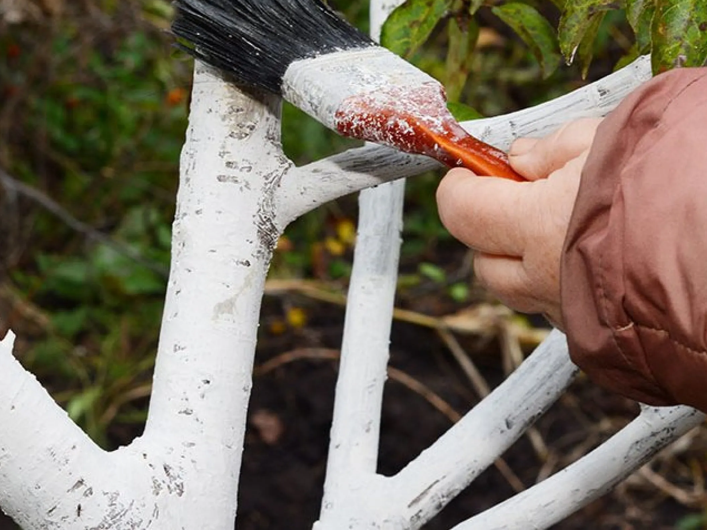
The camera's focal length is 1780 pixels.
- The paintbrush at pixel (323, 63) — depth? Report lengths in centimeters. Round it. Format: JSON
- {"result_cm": 81}
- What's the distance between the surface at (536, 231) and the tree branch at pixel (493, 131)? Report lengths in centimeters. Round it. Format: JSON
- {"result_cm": 9}
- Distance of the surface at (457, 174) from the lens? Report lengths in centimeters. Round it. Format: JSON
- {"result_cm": 76}
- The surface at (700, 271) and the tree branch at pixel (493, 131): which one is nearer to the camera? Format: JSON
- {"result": "surface at (700, 271)"}
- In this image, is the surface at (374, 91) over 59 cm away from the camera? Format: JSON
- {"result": true}
